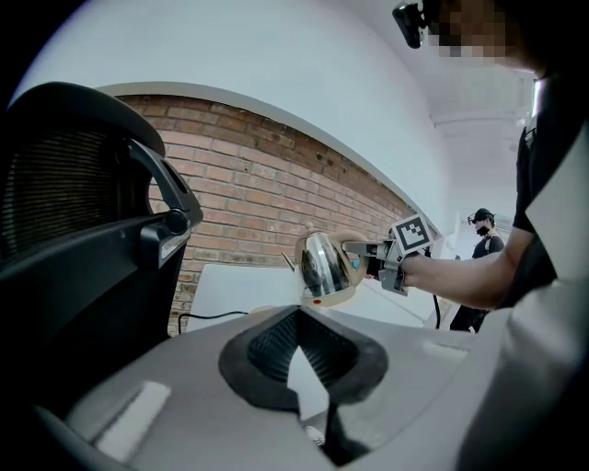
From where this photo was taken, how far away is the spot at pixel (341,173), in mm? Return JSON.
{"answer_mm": 785}
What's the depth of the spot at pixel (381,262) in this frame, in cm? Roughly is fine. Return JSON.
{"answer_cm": 30}
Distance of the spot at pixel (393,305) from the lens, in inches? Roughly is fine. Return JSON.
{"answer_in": 21}
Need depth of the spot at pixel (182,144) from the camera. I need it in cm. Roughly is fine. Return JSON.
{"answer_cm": 41}
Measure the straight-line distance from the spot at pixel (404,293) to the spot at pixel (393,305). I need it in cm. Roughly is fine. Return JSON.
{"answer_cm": 42}
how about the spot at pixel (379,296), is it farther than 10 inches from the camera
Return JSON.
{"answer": true}
